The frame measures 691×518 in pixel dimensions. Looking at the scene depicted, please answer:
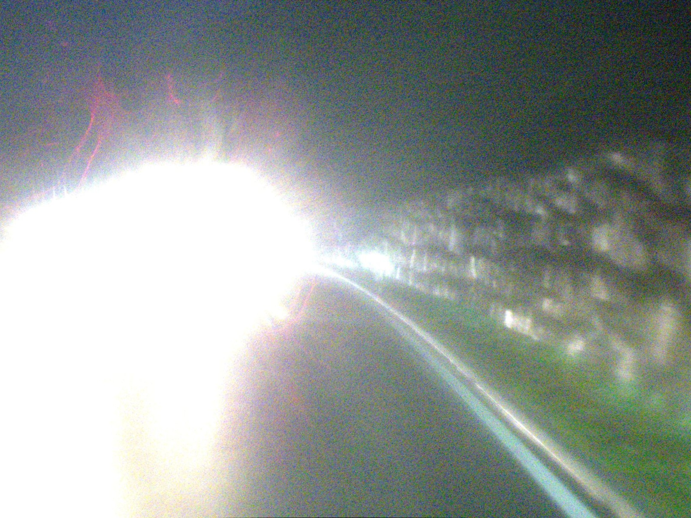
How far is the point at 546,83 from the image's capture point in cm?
4600

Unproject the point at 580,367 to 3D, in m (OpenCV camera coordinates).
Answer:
(2.26, 1.04, 14.27)

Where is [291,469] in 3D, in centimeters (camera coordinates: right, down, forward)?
(-35, 137, 970)

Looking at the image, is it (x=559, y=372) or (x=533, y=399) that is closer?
(x=533, y=399)

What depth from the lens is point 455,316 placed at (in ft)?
81.0

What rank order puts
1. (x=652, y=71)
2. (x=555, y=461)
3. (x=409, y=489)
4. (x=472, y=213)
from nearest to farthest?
(x=409, y=489) < (x=555, y=461) < (x=472, y=213) < (x=652, y=71)

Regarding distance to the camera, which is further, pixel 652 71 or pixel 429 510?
pixel 652 71

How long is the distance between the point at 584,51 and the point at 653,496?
30299 mm

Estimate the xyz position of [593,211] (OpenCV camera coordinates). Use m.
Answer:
(2.67, -0.50, 15.93)

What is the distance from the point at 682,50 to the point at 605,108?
5.12 m

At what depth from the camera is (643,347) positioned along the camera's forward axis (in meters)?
12.3

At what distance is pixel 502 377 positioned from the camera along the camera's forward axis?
48.7 ft

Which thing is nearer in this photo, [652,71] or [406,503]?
[406,503]

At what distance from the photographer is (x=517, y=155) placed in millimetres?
48032

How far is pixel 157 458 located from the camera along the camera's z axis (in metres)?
10.1

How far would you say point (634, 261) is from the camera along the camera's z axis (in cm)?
1347

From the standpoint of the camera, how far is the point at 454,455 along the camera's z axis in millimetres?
10326

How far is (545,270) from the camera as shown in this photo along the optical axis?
1826 centimetres

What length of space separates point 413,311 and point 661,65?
24.6ft

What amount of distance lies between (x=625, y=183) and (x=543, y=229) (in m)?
4.61

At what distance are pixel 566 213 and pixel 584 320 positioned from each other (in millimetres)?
2900

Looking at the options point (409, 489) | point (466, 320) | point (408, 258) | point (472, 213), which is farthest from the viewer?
point (408, 258)

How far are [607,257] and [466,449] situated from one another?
5.10 meters
